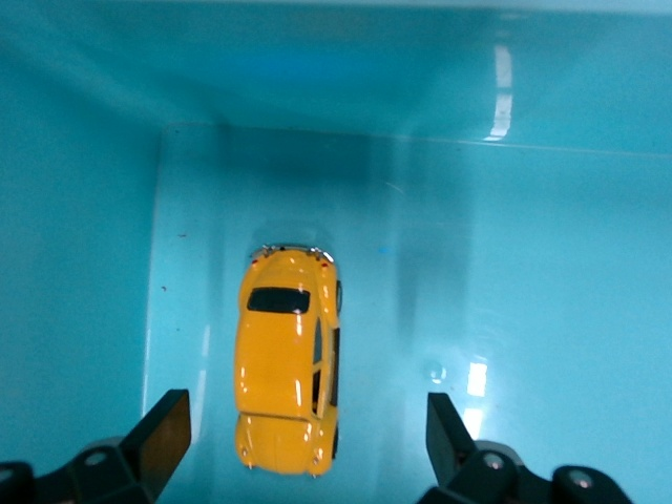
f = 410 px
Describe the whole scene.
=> A yellow toy car lies inside a blue container with smooth, shiny walls. Two black gripper fingers reach in from the bottom corners of the view, and bright reflections show on the container's surfaces.
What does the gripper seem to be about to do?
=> It seems to be reaching in to pick up the toy car.
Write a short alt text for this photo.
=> A yellow toy car sits in a blue container, with black gripper fingers in the foreground.
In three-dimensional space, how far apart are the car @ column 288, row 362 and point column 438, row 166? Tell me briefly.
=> Close to 11.2 centimeters.
